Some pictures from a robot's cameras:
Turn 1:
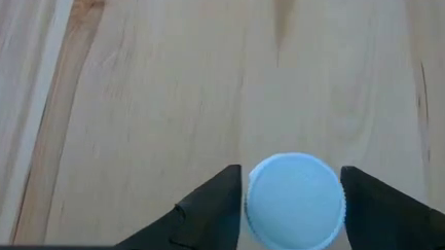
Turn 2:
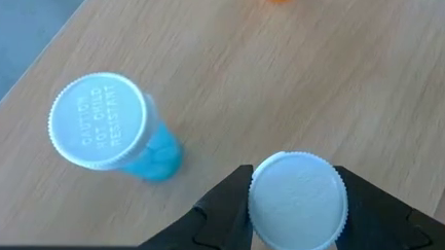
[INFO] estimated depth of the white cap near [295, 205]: 3.3 inches
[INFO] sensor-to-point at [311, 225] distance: 3.2 inches
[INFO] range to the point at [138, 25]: 6.7 inches
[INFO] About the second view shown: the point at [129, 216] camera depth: 5.8 inches
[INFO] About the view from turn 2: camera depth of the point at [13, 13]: 52.8 inches
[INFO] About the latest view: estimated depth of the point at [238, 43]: 6.4 inches
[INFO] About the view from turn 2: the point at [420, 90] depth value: 5.9 inches
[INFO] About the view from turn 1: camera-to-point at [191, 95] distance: 6.6 inches
